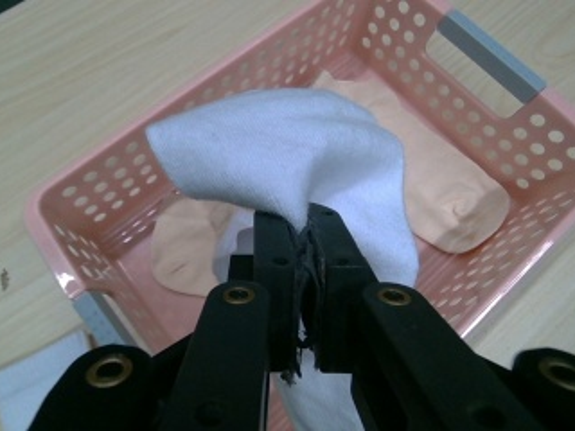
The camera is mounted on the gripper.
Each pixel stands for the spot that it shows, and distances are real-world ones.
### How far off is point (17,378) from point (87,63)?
Somewhere around 255 millimetres.

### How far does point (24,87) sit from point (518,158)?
The distance is about 399 millimetres.

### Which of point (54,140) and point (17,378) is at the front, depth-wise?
Pretty sure it's point (17,378).

